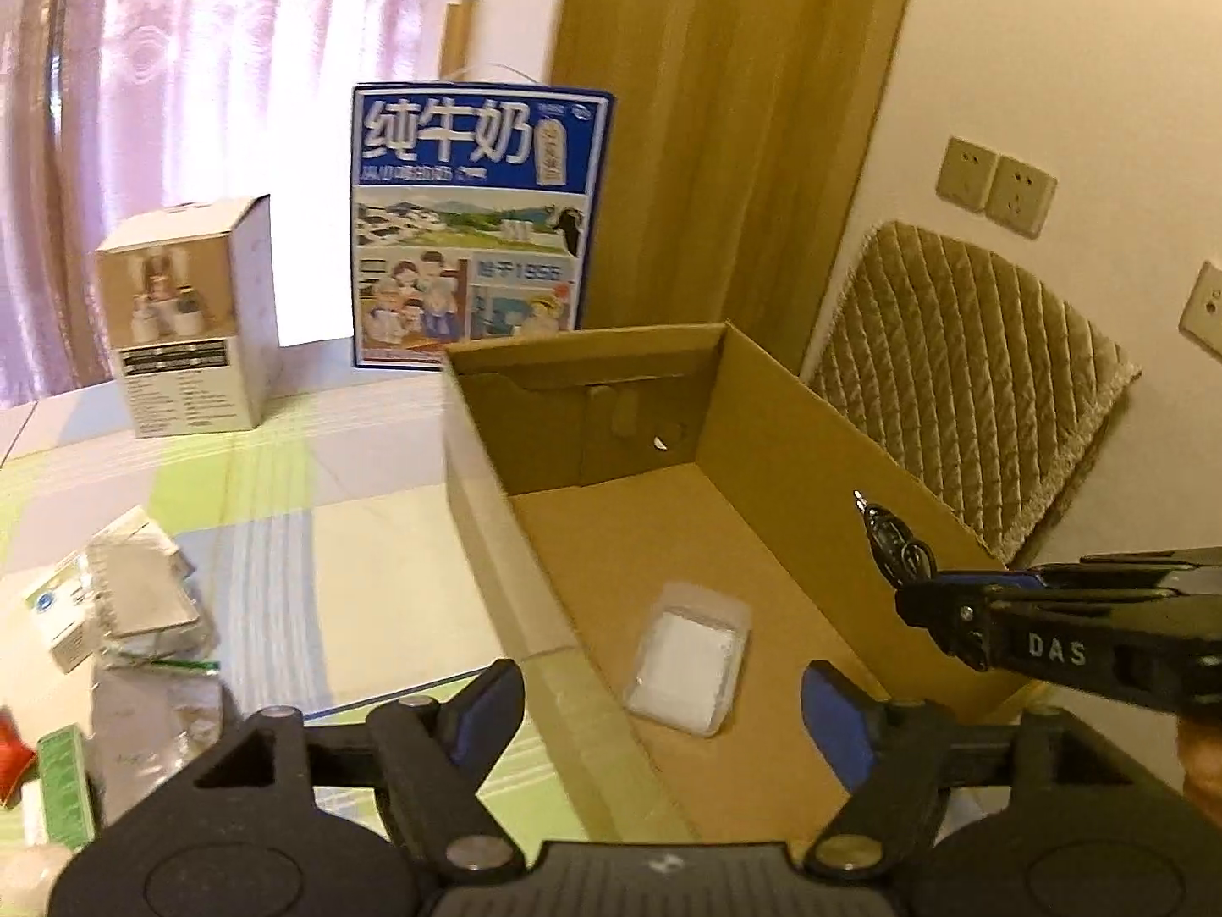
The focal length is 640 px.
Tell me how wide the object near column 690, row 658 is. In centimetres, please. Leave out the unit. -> 6.0
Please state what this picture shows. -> The picture shows two black grippers working around an open cardboard box on a table covered with a checked cloth.
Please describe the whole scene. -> An open cardboard box holding a clear and white package sits on a table with a checked cloth, and a gripper marked "DAS" holds a dark coiled cable over it from the right. Several small packaged items lie on the left side of the table, with a printed carton and a blue panel bearing Chinese text standing farther back. Behind them are a light purple curtain, a wooden surface and a pale wall with a quilted beige cushion or pad in front of it.
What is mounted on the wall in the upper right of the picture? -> Electrical power outlets.
